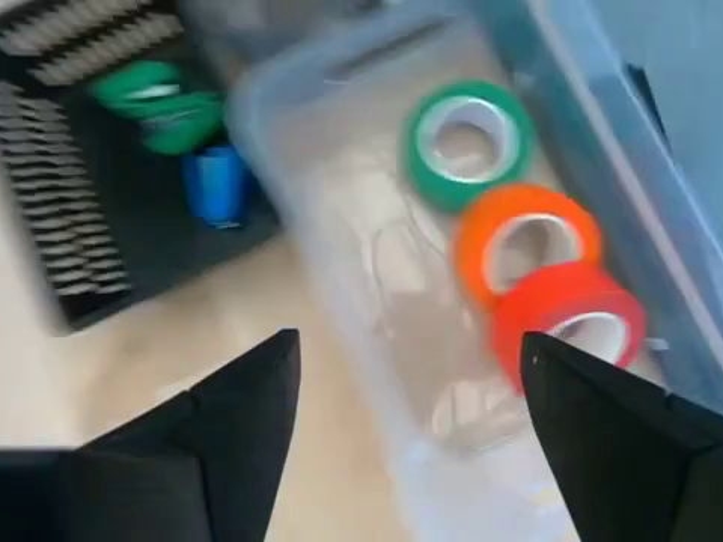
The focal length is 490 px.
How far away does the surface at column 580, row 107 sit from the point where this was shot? 9.0 in
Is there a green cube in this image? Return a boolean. false
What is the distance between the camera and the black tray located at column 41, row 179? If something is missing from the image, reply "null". 9.4 in
